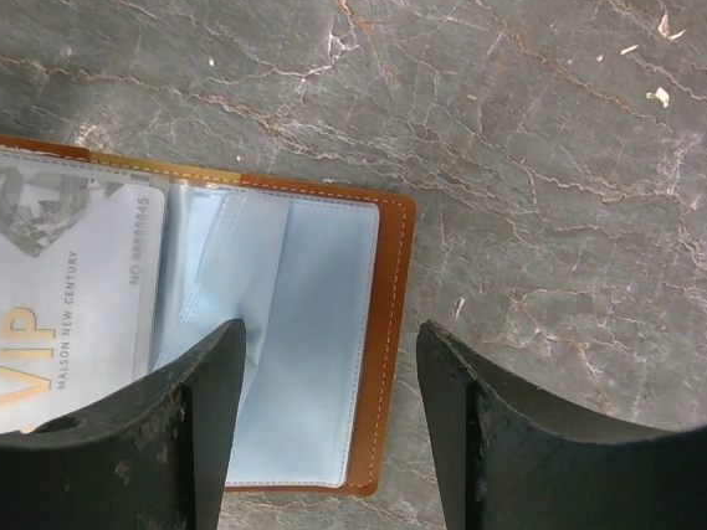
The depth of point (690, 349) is 8in.
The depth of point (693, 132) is 8in.
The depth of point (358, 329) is 6in.
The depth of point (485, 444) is 3in.
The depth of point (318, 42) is 6in.
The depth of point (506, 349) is 7in.
